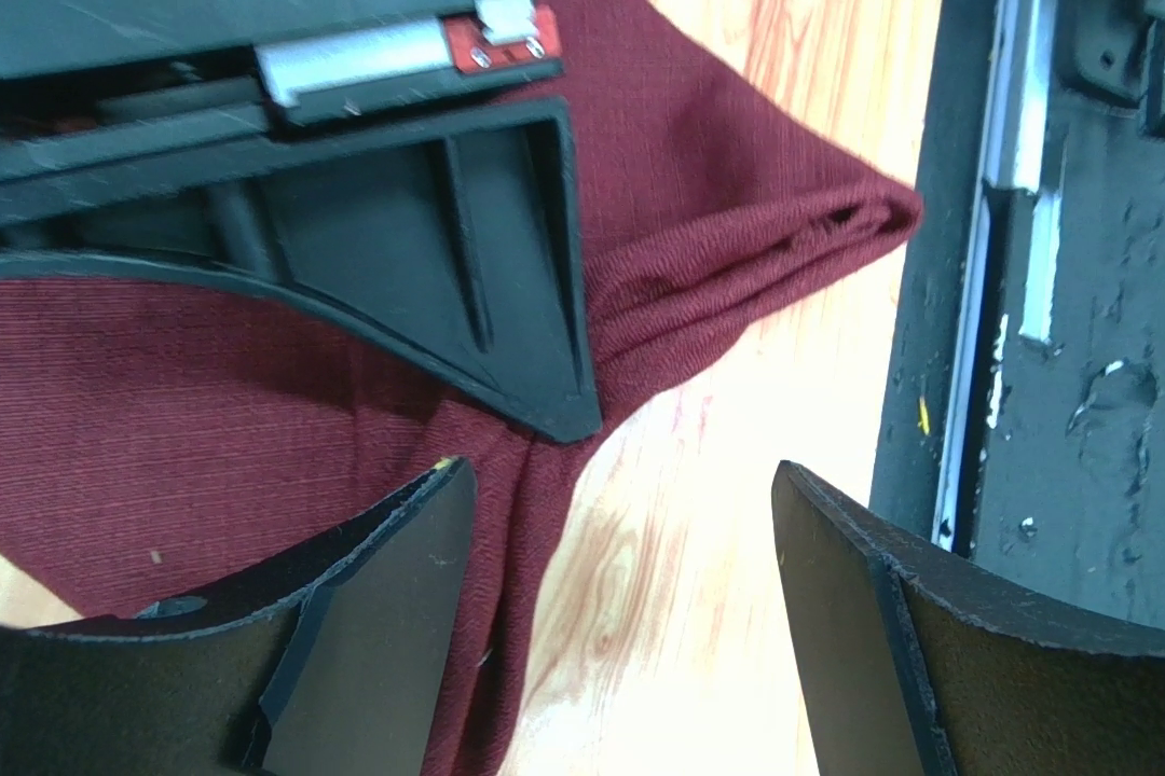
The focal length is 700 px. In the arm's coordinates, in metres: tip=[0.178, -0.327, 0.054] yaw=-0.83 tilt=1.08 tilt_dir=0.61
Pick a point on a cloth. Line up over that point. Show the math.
Cloth: at (167, 427)
Where the gripper would land: (582, 494)
Offset right in the image ≈ -0.104 m
Offset up in the image ≈ 0.014 m
Image right, in the arm's axes = (cos(yaw), sin(yaw)) = (cos(-0.83), sin(-0.83)) = (0.675, -0.738)
Image up, in the arm's axes = (-sin(yaw), cos(yaw)) = (0.738, 0.675)
Move = offset right * image right + offset up * image up = -0.104 * (0.675, -0.738) + 0.014 * (0.738, 0.675) = (-0.060, 0.086) m
New position = tip + move = (0.178, -0.327) + (-0.060, 0.086) = (0.118, -0.241) m
Distance to move = sqrt((-0.060)^2 + 0.086^2) = 0.105 m
Lined up before the move (within 0.02 m)? 0.105 >= 0.02, so no
